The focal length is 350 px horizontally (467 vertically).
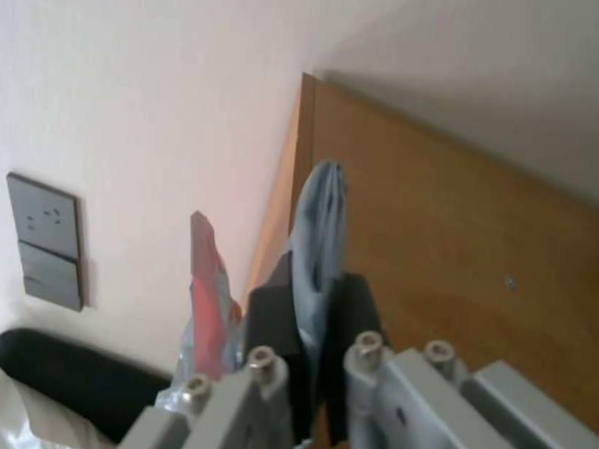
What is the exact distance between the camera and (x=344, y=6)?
1.040 feet

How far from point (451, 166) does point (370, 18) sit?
0.419ft

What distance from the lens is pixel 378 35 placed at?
327mm

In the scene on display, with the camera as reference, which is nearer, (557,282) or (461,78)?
(557,282)

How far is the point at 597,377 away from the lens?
9.12 inches

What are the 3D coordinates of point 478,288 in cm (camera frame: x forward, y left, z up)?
(24.2, -12.1, -3.3)

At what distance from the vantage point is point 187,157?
0.411 metres

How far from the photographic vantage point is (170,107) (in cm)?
38.0

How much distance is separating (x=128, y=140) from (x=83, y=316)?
0.298m

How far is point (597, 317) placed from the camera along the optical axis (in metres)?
0.271

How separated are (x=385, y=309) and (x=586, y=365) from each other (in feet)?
0.479

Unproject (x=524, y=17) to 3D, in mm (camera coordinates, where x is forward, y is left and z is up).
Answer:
(311, -197, 136)

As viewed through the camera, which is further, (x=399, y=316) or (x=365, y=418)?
(x=399, y=316)

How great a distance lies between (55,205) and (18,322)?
0.251m

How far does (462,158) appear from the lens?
353 millimetres

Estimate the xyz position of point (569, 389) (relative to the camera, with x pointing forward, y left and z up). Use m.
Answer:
(0.216, -0.162, -0.074)

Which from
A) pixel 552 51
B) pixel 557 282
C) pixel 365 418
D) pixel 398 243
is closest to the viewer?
pixel 365 418

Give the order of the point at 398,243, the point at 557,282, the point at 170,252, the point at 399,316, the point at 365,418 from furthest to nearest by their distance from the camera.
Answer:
1. the point at 170,252
2. the point at 557,282
3. the point at 398,243
4. the point at 399,316
5. the point at 365,418

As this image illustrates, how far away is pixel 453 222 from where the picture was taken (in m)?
0.279

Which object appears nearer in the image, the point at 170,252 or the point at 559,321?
the point at 559,321

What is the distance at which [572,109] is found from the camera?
0.349 m

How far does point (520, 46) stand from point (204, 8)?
0.960 feet

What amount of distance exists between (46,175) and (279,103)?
323 mm
